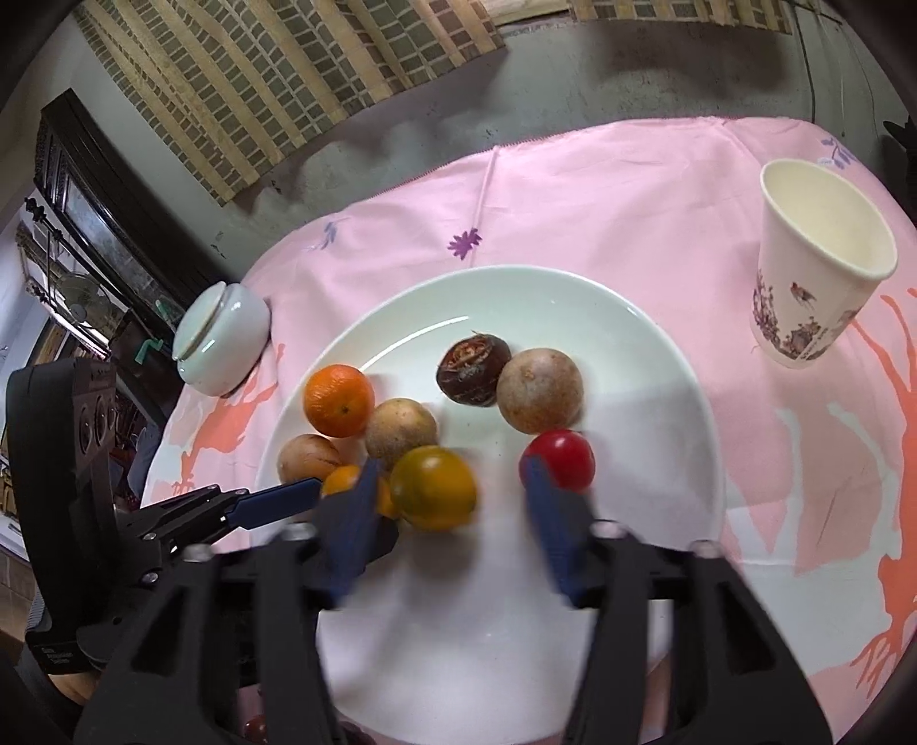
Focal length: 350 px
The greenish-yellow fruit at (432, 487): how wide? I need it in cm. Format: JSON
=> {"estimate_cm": 3.9}
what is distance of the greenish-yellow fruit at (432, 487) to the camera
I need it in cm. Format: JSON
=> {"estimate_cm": 14.1}
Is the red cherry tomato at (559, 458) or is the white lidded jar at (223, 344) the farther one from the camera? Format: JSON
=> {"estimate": "white lidded jar"}
